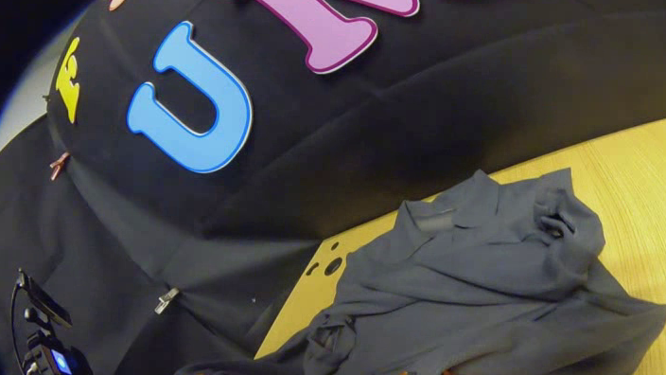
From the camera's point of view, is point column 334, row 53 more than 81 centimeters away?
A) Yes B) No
B) No
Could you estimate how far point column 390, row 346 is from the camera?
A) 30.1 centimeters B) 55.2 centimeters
A) 30.1 centimeters
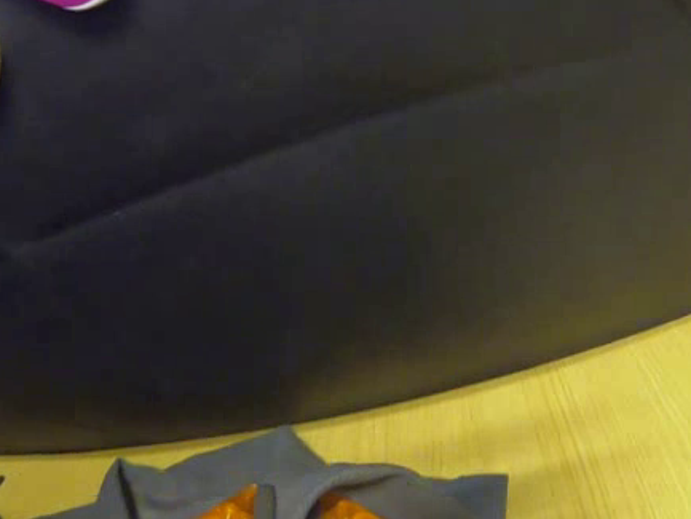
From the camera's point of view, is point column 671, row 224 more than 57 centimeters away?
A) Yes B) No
B) No
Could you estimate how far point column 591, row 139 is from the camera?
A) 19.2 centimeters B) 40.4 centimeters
A) 19.2 centimeters
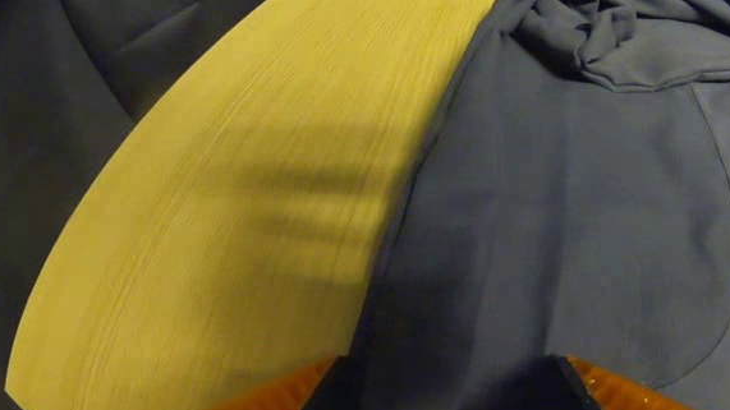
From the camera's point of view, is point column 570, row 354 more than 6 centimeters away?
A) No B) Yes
B) Yes
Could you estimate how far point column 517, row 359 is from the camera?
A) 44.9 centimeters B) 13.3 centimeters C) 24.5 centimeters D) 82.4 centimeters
B) 13.3 centimeters
